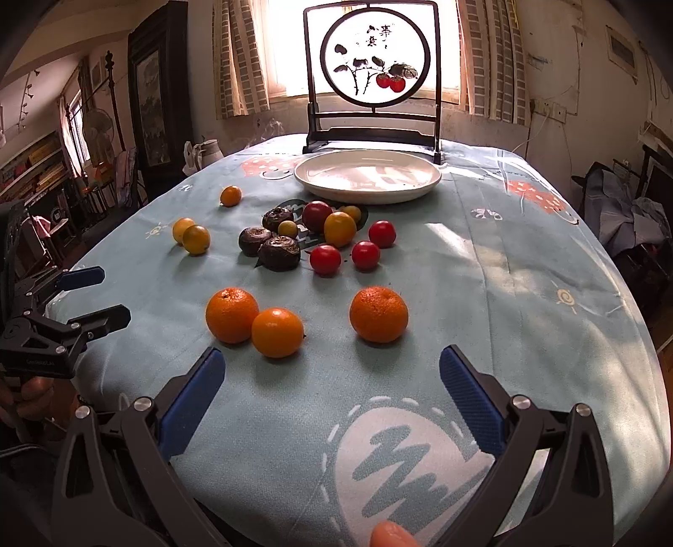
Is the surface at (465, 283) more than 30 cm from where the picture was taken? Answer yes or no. no
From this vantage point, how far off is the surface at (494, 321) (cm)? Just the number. 18.2
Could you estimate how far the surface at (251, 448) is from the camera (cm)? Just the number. 12.1
